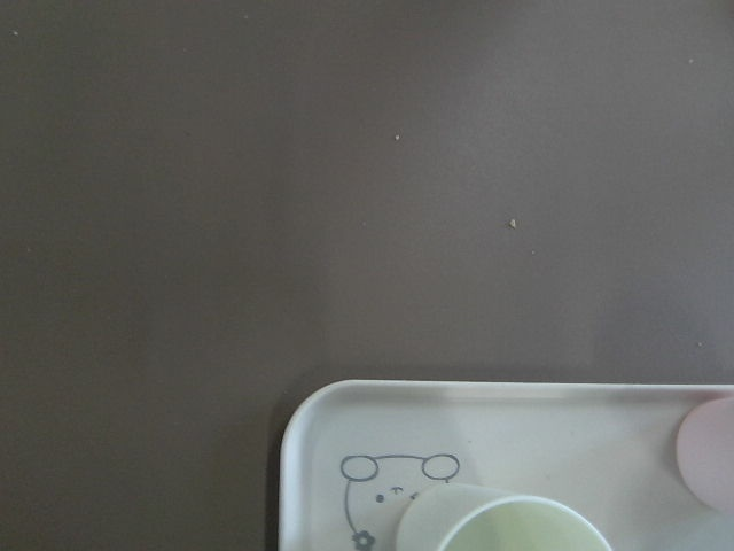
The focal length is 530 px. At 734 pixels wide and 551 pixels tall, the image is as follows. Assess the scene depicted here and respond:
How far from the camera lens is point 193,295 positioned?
0.870ft

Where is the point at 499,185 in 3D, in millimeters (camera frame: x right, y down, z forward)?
(75, -53, 305)

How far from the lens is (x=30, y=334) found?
0.819ft

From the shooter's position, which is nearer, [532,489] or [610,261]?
[532,489]

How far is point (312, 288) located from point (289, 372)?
0.144 ft

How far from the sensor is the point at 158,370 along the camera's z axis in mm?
256

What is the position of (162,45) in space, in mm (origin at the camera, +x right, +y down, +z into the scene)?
(-110, -126, 287)

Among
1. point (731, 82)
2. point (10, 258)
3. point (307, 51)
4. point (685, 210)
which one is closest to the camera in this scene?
point (10, 258)

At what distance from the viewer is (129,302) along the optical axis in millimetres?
259

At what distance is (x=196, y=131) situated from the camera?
281 mm

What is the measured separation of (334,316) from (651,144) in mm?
223

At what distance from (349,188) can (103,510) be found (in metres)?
0.195

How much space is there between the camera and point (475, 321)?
28.7 centimetres

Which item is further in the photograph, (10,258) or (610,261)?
(610,261)

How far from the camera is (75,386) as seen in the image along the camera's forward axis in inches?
9.79

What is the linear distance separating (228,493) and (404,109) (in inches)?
8.71

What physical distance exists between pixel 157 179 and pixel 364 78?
0.126 m

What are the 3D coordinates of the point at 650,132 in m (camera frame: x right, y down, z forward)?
(0.175, -0.090, 0.328)

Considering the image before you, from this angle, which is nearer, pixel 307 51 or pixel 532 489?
pixel 532 489

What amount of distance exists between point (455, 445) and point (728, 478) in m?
0.157

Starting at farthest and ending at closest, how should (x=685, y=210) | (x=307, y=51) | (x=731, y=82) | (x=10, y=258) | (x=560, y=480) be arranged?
(x=731, y=82)
(x=685, y=210)
(x=307, y=51)
(x=560, y=480)
(x=10, y=258)

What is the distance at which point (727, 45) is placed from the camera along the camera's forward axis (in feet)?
1.153

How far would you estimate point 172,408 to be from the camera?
0.254m
